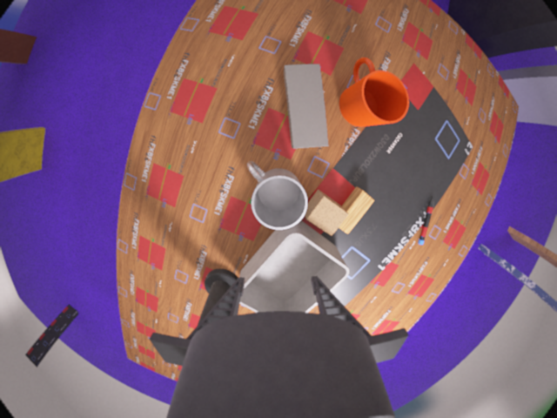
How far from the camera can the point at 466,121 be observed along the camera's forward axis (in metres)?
0.355

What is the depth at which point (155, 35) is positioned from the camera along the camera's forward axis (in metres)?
0.752

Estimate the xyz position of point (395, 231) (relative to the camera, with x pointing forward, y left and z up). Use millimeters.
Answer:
(443, -278, -53)

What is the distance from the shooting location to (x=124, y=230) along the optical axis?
432 millimetres

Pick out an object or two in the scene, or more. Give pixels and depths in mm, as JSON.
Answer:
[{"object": "marker", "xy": [426, 222], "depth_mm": 424}, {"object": "mug", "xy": [278, 198], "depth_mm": 410}, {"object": "box", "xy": [325, 212], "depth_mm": 369}, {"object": "block", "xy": [355, 208], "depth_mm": 386}, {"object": "bin", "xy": [291, 270], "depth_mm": 464}]

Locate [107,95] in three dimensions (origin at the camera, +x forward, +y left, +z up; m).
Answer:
(0.844, 1.048, 0.696)

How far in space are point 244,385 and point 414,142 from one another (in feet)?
1.627

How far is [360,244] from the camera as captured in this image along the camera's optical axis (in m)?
0.451

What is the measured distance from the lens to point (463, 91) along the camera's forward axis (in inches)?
12.97

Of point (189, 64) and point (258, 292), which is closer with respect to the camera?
point (189, 64)

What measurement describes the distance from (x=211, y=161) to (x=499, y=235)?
8.095ft

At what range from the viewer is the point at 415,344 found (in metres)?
1.612

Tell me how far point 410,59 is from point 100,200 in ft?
5.534

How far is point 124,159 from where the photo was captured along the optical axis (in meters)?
0.980

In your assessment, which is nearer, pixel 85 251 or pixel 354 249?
pixel 354 249

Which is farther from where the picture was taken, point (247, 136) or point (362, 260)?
point (362, 260)

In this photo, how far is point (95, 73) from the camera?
30.68 inches

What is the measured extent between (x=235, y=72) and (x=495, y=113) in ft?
2.434
